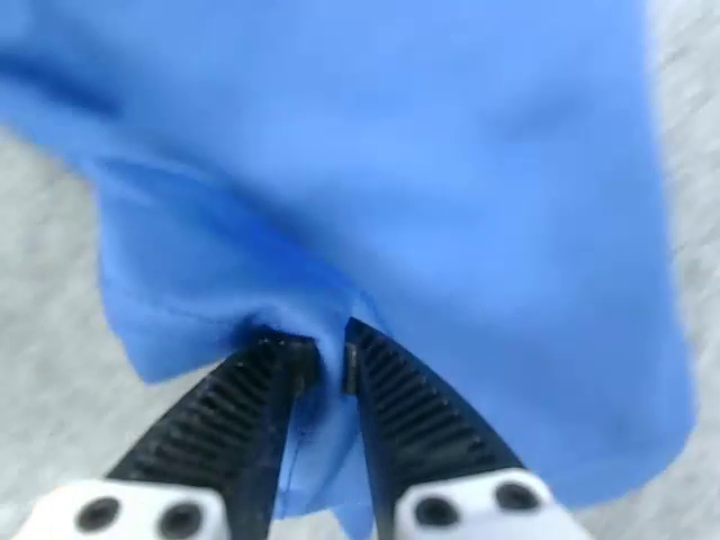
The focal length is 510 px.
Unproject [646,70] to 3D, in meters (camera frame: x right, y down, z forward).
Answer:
(0.067, -0.044, 0.117)

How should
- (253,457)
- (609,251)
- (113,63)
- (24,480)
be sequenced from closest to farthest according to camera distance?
(253,457) → (113,63) → (609,251) → (24,480)

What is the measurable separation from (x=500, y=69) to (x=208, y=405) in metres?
0.095

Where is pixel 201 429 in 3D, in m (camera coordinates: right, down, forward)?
(-0.027, 0.030, 0.092)

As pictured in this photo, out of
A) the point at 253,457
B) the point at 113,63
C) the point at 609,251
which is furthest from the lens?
the point at 609,251

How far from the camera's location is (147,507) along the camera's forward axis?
0.237ft

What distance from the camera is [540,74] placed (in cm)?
11.6

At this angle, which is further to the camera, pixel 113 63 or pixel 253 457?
pixel 113 63

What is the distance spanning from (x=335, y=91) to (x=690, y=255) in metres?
0.105

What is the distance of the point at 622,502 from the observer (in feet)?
0.613

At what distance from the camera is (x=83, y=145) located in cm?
11.8

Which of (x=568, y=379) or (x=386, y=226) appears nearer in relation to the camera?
(x=386, y=226)

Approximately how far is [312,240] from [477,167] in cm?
4.5

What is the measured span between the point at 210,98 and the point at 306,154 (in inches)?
0.96

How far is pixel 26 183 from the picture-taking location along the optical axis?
0.137m

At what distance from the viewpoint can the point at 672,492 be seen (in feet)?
0.604

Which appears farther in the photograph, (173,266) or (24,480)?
(24,480)

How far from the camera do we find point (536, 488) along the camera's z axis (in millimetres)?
77

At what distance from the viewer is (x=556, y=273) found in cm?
13.9

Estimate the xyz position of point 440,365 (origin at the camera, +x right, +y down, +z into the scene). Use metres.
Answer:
(0.025, 0.029, 0.145)

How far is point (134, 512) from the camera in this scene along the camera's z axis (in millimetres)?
72

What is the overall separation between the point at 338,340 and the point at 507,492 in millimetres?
58

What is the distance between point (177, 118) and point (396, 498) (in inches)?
3.61
